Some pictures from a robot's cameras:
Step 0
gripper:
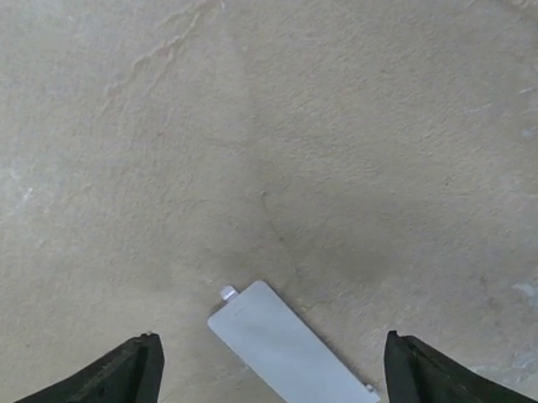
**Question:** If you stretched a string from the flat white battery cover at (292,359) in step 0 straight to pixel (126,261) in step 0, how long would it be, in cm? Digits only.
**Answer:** 6.3

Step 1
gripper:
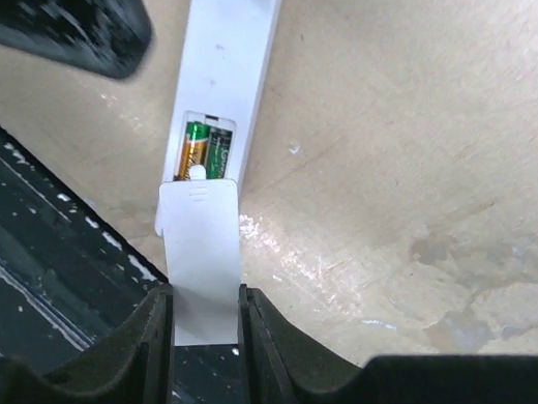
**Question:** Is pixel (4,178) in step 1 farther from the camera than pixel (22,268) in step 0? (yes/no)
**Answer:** Yes.

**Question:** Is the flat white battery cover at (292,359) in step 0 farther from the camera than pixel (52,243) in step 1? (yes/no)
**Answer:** No.

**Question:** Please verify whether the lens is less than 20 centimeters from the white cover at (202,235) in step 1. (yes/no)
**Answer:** Yes.

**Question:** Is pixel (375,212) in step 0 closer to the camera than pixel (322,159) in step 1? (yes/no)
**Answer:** Yes.

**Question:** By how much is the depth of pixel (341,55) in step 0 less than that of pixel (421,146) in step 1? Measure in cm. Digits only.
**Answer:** 6.0

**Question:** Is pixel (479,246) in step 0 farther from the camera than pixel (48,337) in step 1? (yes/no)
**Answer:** No.

